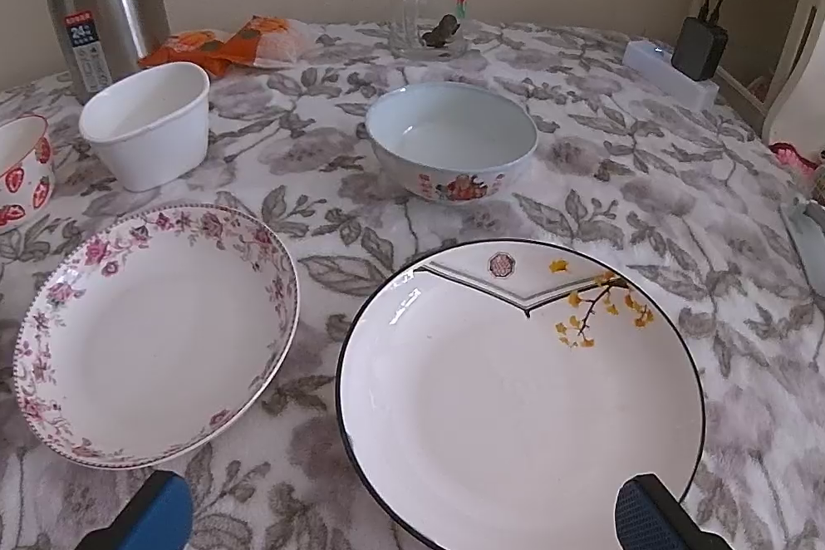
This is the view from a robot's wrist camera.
### More than 0.2 m wide: is that true of the pale blue bowl seen at (449, 139)? True or false?
False

### Which is nearer to the camera, would you say: the black-rimmed white plate seen at (520, 405) or the pale blue bowl seen at (449, 139)?
black-rimmed white plate

### Find which of the stand seen at (817, 250) and the pink-flowered plate seen at (159, 335) lies farther from the camera.
stand

